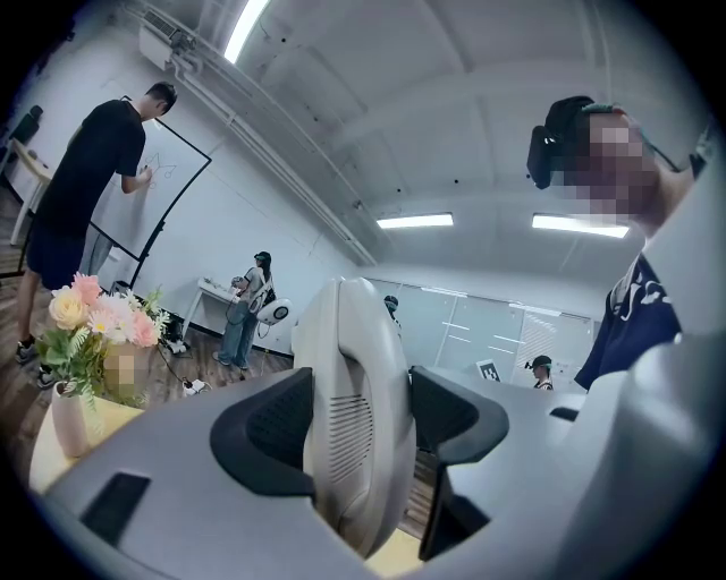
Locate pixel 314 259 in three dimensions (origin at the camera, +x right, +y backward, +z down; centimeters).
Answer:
(-97.1, -345.1, -54.9)

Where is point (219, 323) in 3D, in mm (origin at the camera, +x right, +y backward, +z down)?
(-2316, -2293, 606)

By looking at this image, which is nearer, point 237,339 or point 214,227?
point 237,339

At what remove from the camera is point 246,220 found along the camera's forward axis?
2379 mm

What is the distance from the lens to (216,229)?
2.059m

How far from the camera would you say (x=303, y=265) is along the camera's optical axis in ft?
10.770

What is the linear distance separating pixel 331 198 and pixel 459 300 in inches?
128.59

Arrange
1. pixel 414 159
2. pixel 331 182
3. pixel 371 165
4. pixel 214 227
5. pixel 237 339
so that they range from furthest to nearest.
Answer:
pixel 331 182, pixel 371 165, pixel 414 159, pixel 214 227, pixel 237 339

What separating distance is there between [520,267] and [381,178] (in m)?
3.038

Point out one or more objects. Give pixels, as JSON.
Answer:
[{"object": "whiteboard", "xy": [171, 194]}, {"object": "background someone", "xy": [96, 182]}, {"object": "rounded shell", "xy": [357, 420]}]

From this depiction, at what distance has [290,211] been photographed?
2.920 m

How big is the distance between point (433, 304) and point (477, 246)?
149.8cm

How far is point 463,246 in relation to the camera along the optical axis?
3161 millimetres

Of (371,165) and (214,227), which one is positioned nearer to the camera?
(214,227)

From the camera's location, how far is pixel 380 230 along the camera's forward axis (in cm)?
397.4

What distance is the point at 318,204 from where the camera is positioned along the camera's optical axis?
107.23 inches

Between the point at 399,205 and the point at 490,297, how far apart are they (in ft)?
8.231

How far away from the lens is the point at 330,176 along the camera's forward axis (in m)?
3.070
